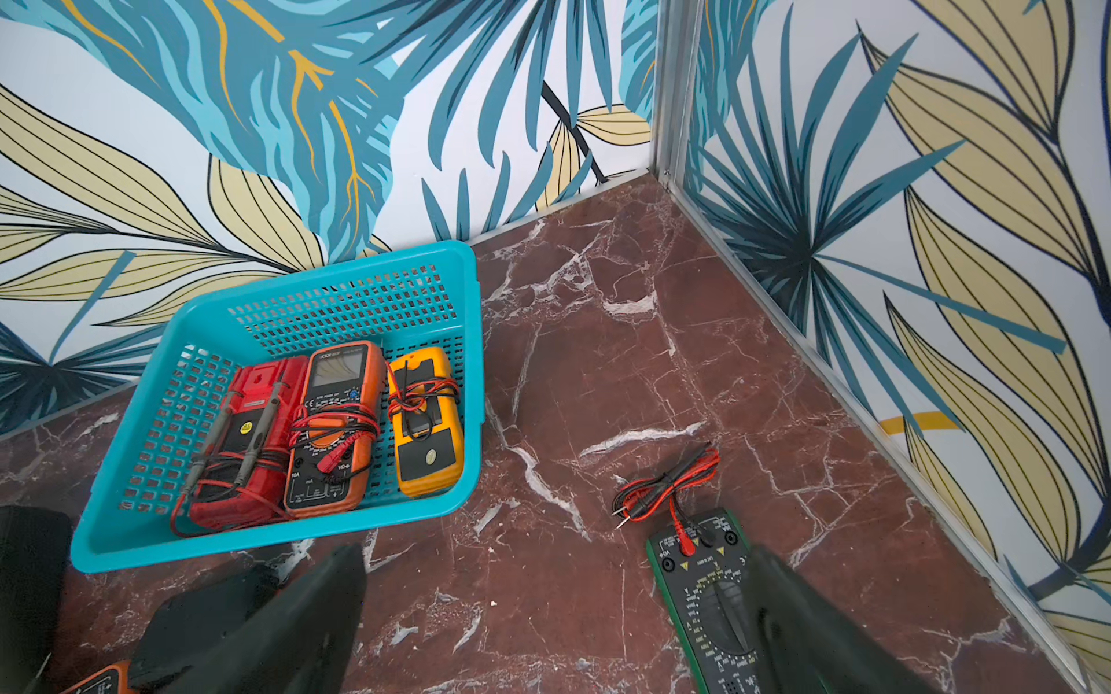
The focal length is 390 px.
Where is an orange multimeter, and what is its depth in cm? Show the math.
Pixel: (337, 427)
Endpoints: (293, 425), (377, 434)
Span in the image = √((377 - 293)² + (434 - 425)²) = 84 px
Physical span ≈ 8.6 cm
Distance = focal length × physical span / span in the image = 390 × 8.6 / 84 = 39.9 cm
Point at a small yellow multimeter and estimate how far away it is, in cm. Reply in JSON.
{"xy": [426, 423], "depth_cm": 39.7}
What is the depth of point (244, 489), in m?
0.360
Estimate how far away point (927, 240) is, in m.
0.299
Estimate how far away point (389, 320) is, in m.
0.485
